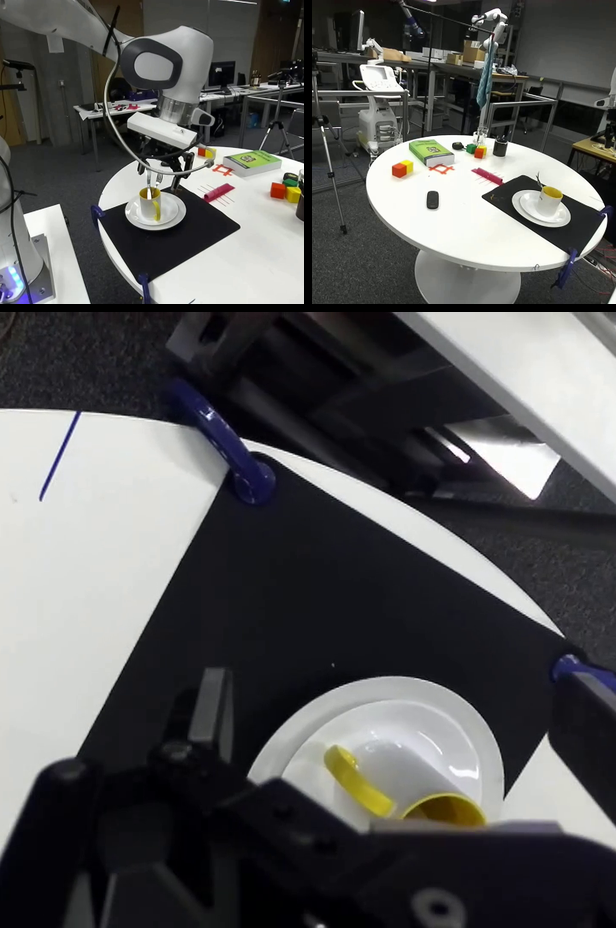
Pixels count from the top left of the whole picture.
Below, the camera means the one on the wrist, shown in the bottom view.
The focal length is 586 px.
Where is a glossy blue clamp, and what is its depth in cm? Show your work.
Location: (219, 437)
Edges: (167, 389), (269, 499)
Apparent size = √((269 - 167)² + (499 - 389)²) = 150 px
Actual size ≈ 10.1 cm
Depth = focal length × actual size / apparent size = 586 × 10.1 / 150 = 39.5 cm
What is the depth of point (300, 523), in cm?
44.2
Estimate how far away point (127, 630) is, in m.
0.433
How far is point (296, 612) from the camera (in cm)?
45.9
